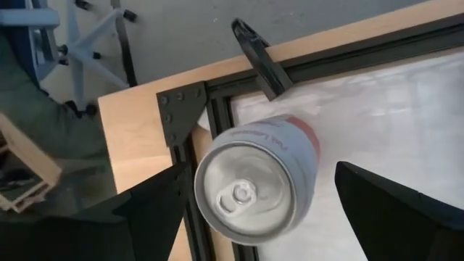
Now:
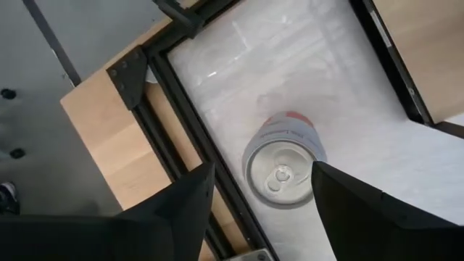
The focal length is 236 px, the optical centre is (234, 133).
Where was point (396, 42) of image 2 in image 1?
out of view
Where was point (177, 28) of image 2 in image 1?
[254, 78]
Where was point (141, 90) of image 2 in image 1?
[187, 131]
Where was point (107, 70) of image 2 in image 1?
[157, 95]
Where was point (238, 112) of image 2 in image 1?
hidden
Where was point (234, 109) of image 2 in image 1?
hidden
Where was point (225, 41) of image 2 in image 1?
[308, 113]
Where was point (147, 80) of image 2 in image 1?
[199, 122]
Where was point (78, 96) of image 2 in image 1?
[118, 101]
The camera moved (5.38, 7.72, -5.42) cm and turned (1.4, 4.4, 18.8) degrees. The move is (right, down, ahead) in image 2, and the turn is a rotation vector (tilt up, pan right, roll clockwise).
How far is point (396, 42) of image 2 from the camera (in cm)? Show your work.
Same point in image 1: out of view, so can't triangulate
Estimated depth ≈ 20.1 cm
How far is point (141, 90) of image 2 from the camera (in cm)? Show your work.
Same point in image 1: (187, 131)
Lens distortion: small
Without the rotation = (187, 131) rotated by (-1.4, -4.4, -18.8) degrees = (171, 155)
Shift in y = 155 - 90 = 65 px
Pixels from centre = 155 - 133 = 22 px
Depth = (focal length × move down - pixels from centre × move ahead) / shift = (236 × 7.72 - 22 × (-5.42)) / 65 = (1821.92 - (-119.24)) / 65 = 1941.16 / 65 = 29.9 cm
